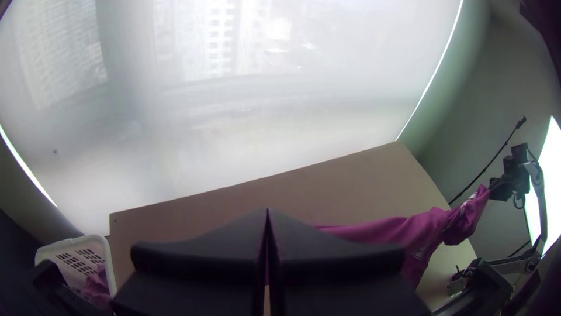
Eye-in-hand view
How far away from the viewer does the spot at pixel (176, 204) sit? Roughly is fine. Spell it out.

Fifty-one centimetres.

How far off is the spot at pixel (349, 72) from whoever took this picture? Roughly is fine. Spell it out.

Fifty-nine centimetres.

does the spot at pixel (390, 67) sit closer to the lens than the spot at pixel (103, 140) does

No.

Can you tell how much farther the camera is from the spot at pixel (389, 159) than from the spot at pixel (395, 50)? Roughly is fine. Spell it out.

Sixteen centimetres.

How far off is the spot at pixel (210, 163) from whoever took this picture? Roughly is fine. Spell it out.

Sixty-seven centimetres.

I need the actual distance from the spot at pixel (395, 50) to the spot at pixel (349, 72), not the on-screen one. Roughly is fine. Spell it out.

Twenty-six centimetres.

